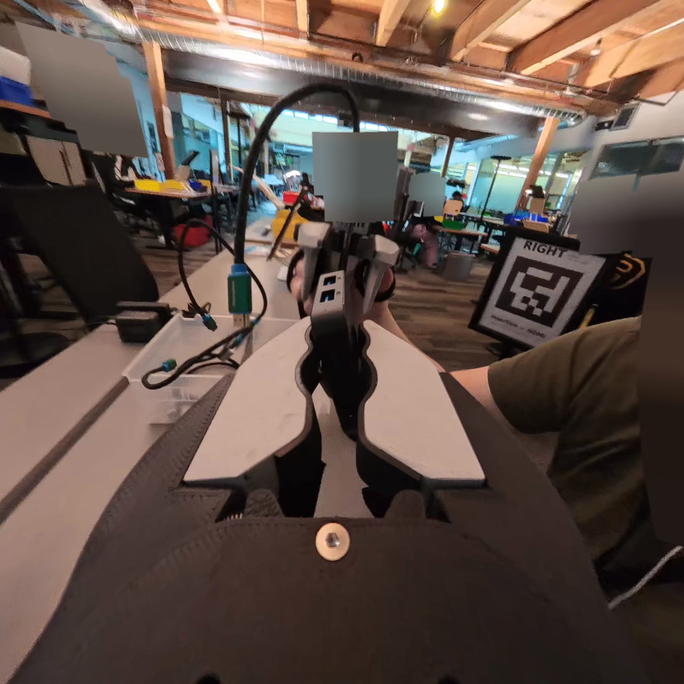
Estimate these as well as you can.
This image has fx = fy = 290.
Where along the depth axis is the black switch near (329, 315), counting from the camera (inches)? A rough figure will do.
4
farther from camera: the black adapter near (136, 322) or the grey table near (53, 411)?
black adapter
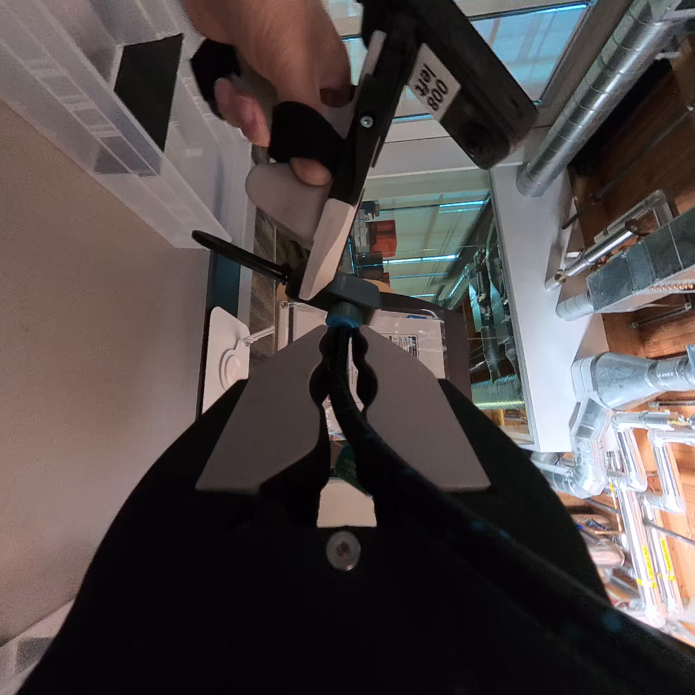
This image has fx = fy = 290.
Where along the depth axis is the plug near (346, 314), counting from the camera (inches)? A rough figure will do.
6
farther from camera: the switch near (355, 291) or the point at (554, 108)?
point at (554, 108)
